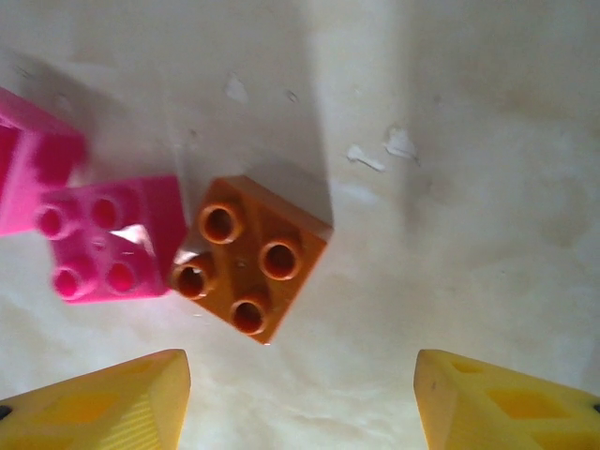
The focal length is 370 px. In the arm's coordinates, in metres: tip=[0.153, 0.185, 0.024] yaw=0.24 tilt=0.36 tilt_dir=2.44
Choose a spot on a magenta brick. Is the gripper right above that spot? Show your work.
Magenta brick: at (42, 150)
Spot straight below the gripper: (313, 339)
Gap right in the picture ≈ -0.071 m
Gap up in the picture ≈ 0.055 m
Picture right, in the arm's axes = (cos(yaw), sin(yaw)) = (cos(0.24), sin(0.24)) = (0.971, 0.238)
Picture up, in the arm's axes = (-sin(yaw), cos(yaw)) = (-0.238, 0.971)
Move = gap right × picture right + gap up × picture up = -0.071 × (0.971, 0.238) + 0.055 × (-0.238, 0.971) = (-0.082, 0.037) m
Target = tip + move = (0.153, 0.185) + (-0.082, 0.037) = (0.071, 0.222) m
Distance to move = √((-0.082)² + 0.037²) = 0.090 m
Lined up (within 0.02 m)? 0.090 ≥ 0.02, so no
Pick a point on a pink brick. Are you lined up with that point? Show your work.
Pink brick: at (115, 234)
Spot straight below the gripper: (313, 339)
Gap right in the picture ≈ -0.048 m
Gap up in the picture ≈ 0.033 m
Picture right, in the arm's axes = (cos(yaw), sin(yaw)) = (cos(0.24), sin(0.24)) = (0.971, 0.238)
Picture up, in the arm's axes = (-sin(yaw), cos(yaw)) = (-0.238, 0.971)
Move = gap right × picture right + gap up × picture up = -0.048 × (0.971, 0.238) + 0.033 × (-0.238, 0.971) = (-0.054, 0.021) m
Target = tip + move = (0.153, 0.185) + (-0.054, 0.021) = (0.099, 0.206) m
Distance to move = √((-0.054)² + 0.021²) = 0.058 m
Lined up (within 0.02 m)? 0.058 ≥ 0.02, so no
